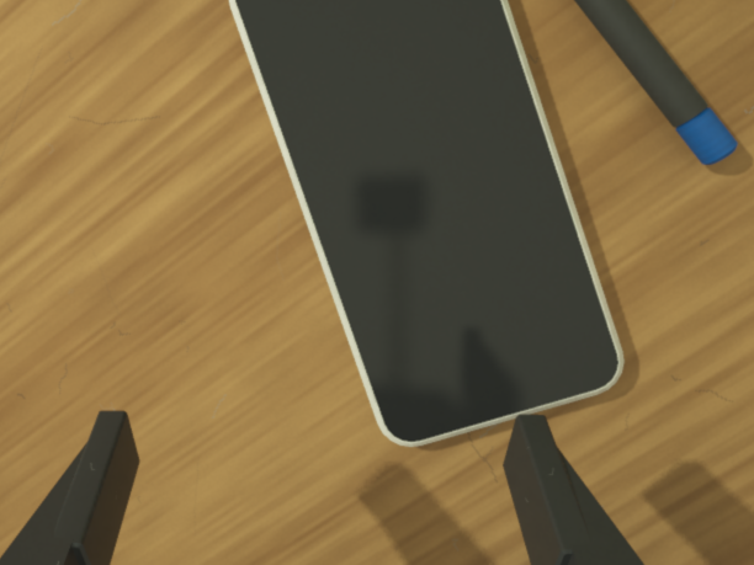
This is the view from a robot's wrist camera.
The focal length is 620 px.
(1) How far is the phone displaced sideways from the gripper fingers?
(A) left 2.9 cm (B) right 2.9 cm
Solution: (B) right 2.9 cm
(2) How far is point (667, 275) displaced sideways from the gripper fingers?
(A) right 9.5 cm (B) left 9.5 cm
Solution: (A) right 9.5 cm
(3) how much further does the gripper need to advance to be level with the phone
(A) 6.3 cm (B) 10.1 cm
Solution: (A) 6.3 cm
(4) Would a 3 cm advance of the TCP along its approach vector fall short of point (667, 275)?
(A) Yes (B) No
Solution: (A) Yes
